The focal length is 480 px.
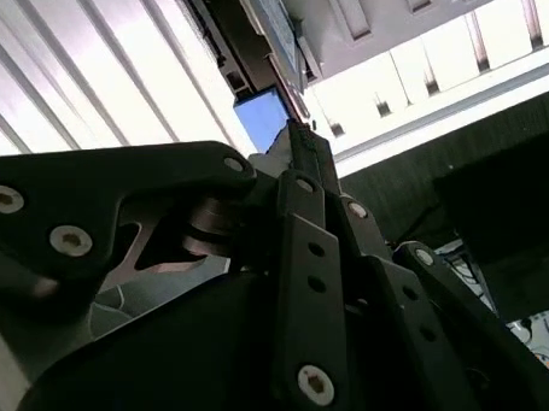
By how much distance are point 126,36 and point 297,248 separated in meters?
0.305

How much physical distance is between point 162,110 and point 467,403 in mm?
339

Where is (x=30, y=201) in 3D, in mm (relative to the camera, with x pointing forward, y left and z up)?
(76, 39, 1)

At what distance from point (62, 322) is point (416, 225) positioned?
1404 millimetres

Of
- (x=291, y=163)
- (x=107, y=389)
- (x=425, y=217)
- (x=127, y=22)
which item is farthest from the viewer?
(x=425, y=217)

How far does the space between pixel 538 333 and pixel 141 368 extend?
5.769 ft

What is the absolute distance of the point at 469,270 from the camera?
1.274m

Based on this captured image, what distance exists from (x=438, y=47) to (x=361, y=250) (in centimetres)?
28.8

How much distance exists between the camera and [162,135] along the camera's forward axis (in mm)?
386

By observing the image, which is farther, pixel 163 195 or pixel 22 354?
pixel 163 195

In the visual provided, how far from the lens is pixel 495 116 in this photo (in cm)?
124.9

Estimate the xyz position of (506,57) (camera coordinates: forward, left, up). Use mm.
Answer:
(350, -172, 110)

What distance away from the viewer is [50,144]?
38.9 centimetres

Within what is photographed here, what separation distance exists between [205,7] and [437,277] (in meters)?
0.138

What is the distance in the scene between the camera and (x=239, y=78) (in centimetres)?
20.3

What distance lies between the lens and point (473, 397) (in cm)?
7.7

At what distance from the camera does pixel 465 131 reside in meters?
1.275

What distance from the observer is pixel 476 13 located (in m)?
0.332

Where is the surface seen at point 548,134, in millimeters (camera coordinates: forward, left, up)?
(1264, -728, 190)

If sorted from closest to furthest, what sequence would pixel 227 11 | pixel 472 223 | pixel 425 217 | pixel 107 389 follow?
pixel 107 389
pixel 227 11
pixel 472 223
pixel 425 217

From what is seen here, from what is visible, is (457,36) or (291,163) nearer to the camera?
(291,163)

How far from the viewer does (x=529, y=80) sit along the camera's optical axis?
362mm

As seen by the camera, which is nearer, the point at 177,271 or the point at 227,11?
the point at 177,271
